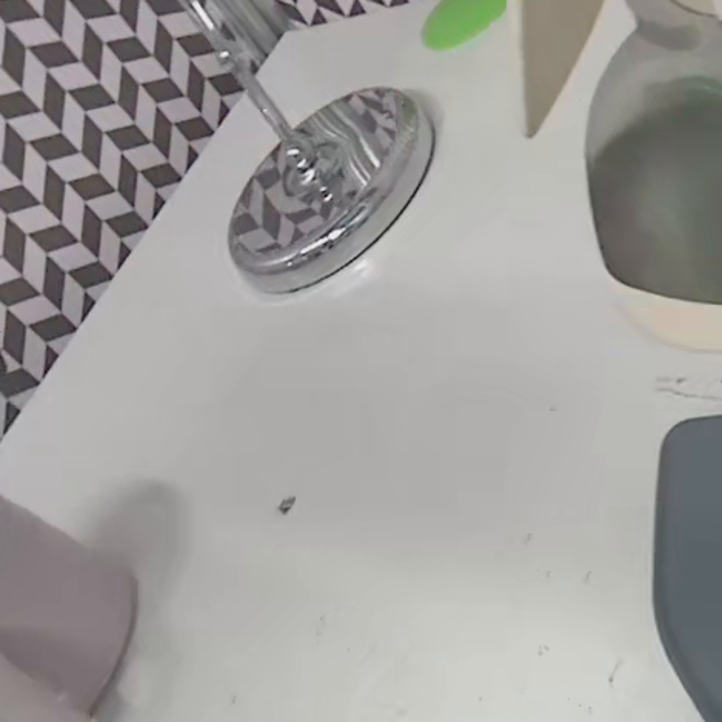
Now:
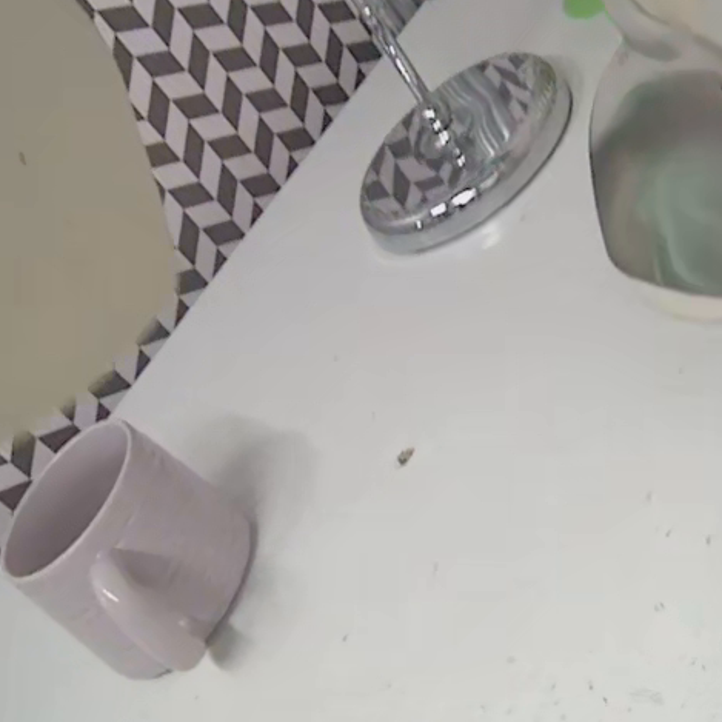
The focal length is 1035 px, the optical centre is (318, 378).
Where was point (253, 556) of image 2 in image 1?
[135, 620]
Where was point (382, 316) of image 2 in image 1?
[255, 359]
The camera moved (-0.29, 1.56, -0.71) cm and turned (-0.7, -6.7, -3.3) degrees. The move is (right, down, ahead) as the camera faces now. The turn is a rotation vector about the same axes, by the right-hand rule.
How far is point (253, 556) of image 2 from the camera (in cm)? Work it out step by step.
Same point in image 1: (135, 620)
Lens distortion: small, but non-square pixels can throw off triangulation
Estimated depth: about 51.6 cm
